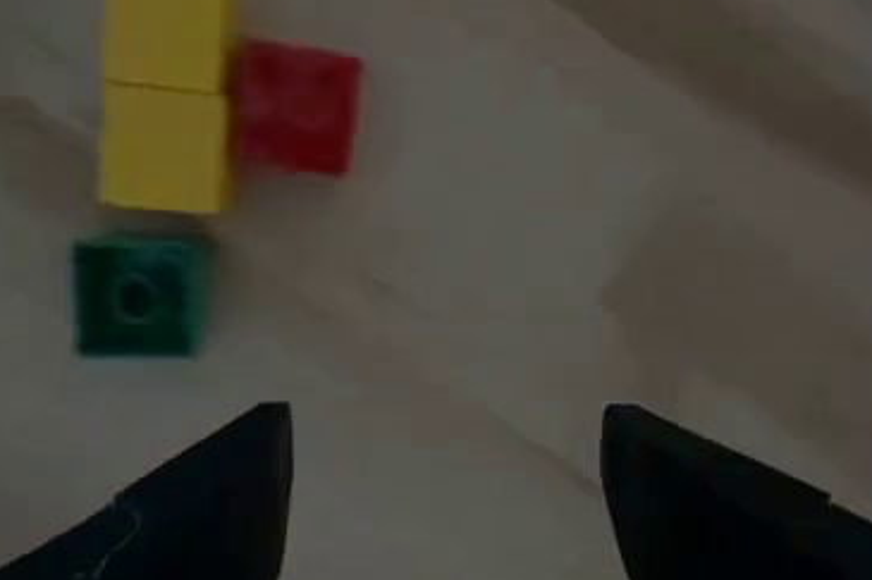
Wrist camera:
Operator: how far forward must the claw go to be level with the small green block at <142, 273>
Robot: About 0.101 meters, forward only.
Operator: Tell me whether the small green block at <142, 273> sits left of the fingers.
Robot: yep
